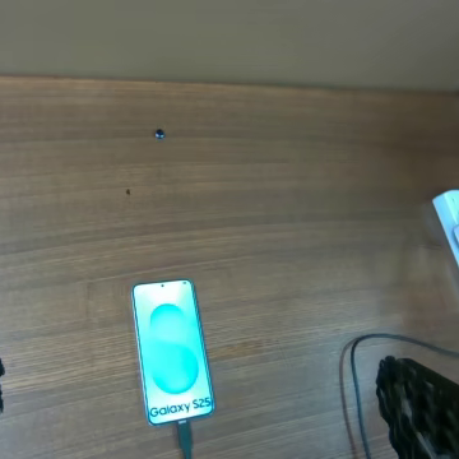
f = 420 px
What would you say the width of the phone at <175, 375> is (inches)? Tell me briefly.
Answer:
The span of the phone at <175, 375> from edge to edge is 2.7 inches.
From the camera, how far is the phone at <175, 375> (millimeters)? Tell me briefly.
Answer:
Measured from the camera, the phone at <175, 375> is 431 millimeters away.
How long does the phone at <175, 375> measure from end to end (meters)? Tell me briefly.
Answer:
Tip to tip, the phone at <175, 375> measures about 0.142 meters.
